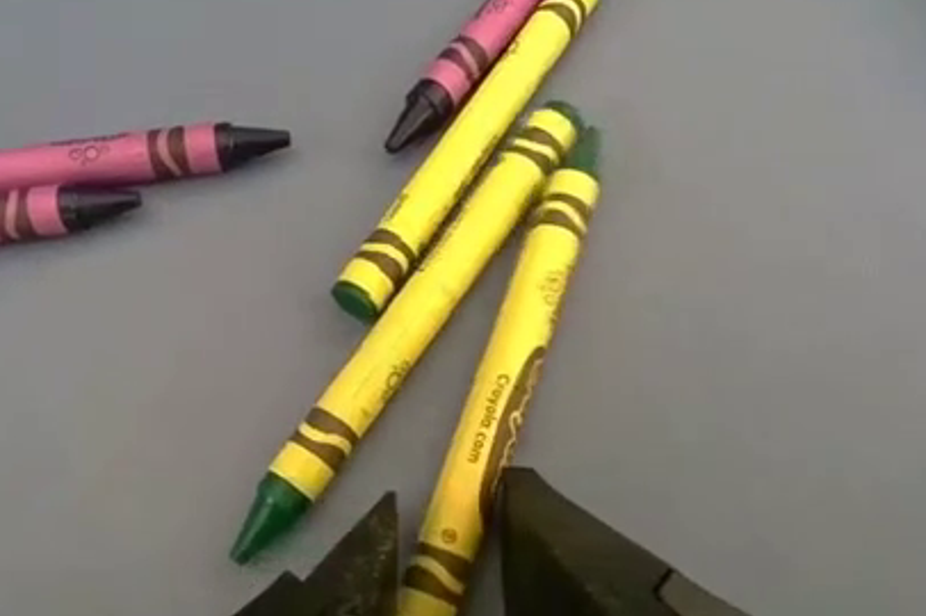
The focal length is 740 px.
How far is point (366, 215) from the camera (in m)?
0.123
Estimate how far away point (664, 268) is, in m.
0.118
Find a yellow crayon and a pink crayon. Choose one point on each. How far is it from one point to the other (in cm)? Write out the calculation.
Yellow crayon: at (338, 420), depth: about 10.5 cm
Pink crayon: at (156, 156), depth: about 12.4 cm
Difference in the image plane: about 5.4 cm
Depth difference = 12.4 - 10.5 = 1.9 cm
Straight-line distance = sqrt(difference in the image plane^2 + depth difference^2) = sqrt(5.4^2 + 1.9^2) = 5.7 cm
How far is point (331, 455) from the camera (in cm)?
10.5
